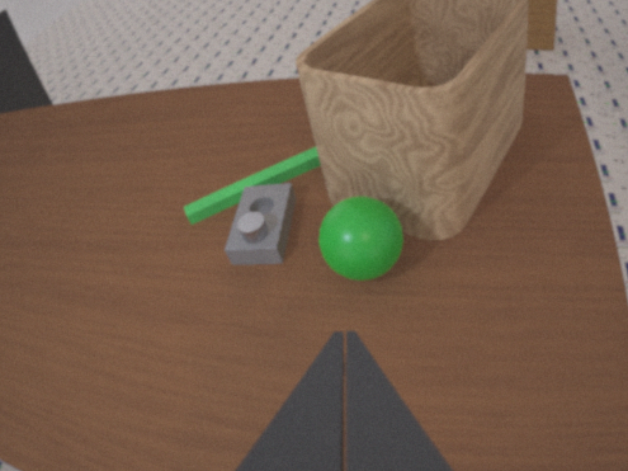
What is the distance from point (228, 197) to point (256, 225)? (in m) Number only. 0.086
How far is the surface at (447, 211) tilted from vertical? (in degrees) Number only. 0
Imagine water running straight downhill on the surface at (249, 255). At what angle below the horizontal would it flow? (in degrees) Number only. 89
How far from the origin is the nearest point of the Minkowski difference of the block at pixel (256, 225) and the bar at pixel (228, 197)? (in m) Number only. 0.006
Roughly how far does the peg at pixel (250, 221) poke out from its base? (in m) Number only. 0.015
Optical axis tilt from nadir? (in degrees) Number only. 44
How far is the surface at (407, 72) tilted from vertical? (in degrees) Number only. 0
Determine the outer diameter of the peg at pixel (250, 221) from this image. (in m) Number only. 0.024
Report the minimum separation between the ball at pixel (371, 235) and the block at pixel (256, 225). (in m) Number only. 0.042
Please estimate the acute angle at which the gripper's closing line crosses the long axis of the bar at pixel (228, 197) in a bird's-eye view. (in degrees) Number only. 26
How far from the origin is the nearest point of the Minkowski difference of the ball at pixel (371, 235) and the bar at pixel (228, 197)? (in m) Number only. 0.112
